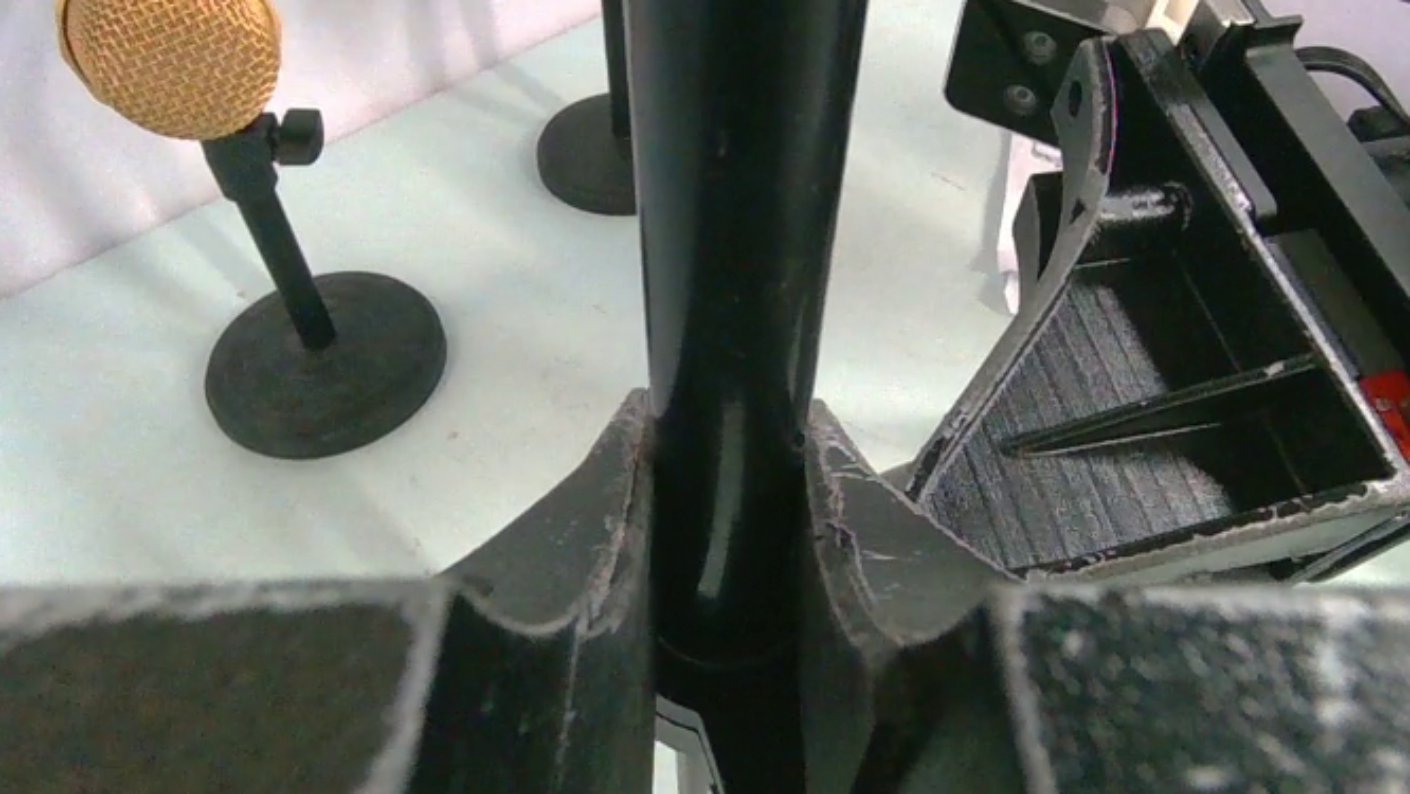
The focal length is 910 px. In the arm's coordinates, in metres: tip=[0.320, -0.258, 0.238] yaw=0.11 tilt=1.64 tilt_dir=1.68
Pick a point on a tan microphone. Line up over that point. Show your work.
Tan microphone: at (166, 17)
Spot straight below the gripper: below the picture
Error right in the picture ≈ -0.136 m
Error up in the picture ≈ 0.107 m
Picture right, in the arm's axes = (cos(yaw), sin(yaw)) = (cos(0.11), sin(0.11)) = (0.994, 0.110)
Picture up, in the arm's axes = (-sin(yaw), cos(yaw)) = (-0.110, 0.994)
Move = error right * picture right + error up * picture up = -0.136 * (0.994, 0.110) + 0.107 * (-0.110, 0.994) = (-0.147, 0.091) m
Target = tip + move = (0.320, -0.258) + (-0.147, 0.091) = (0.173, -0.167) m
Length of the move = sqrt((-0.147)^2 + 0.091^2) = 0.173 m
Lined up already (within 0.02 m)? 0.173 >= 0.02, so no
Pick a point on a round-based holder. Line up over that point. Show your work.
Round-based holder: at (303, 401)
Spot straight below the gripper: below the picture
Error right in the picture ≈ -0.199 m
Error up in the picture ≈ 0.172 m
Picture right, in the arm's axes = (cos(yaw), sin(yaw)) = (cos(0.11), sin(0.11)) = (0.994, 0.110)
Picture up, in the arm's axes = (-sin(yaw), cos(yaw)) = (-0.110, 0.994)
Move = error right * picture right + error up * picture up = -0.199 * (0.994, 0.110) + 0.172 * (-0.110, 0.994) = (-0.217, 0.149) m
Target = tip + move = (0.320, -0.258) + (-0.217, 0.149) = (0.103, -0.109) m
Length of the move = sqrt((-0.217)^2 + 0.149^2) = 0.263 m
Lined up already (within 0.02 m)? 0.263 >= 0.02, so no
